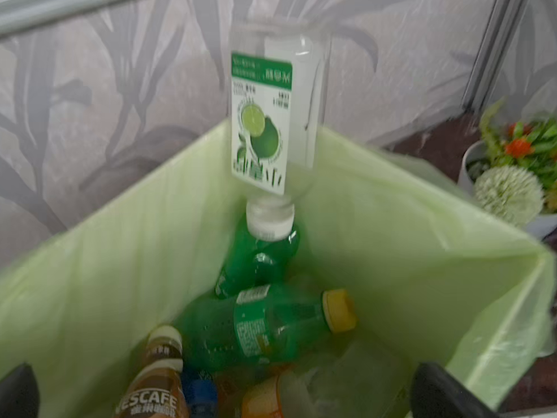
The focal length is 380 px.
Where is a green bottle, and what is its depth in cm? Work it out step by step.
Pixel: (263, 248)
Edge pixels: (233, 240), (288, 261)
Size in the image = √((288 - 233)² + (261 - 240)²) = 59 px
Actual size ≈ 5.5 cm
Depth = focal length · actual size / size in the image = 380 · 5.5 / 59 = 35.4 cm
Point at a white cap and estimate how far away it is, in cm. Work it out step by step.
Pixel: (271, 212)
Edge pixels: (246, 218), (294, 218)
Size in the image = 294 - 246 = 48 px
Actual size ≈ 4.2 cm
Depth = focal length · actual size / size in the image = 380 · 4.2 / 48 = 33.2 cm
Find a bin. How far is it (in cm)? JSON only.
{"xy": [448, 279], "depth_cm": 24.4}
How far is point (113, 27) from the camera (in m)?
0.445
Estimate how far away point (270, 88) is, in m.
0.267
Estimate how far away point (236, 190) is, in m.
0.351
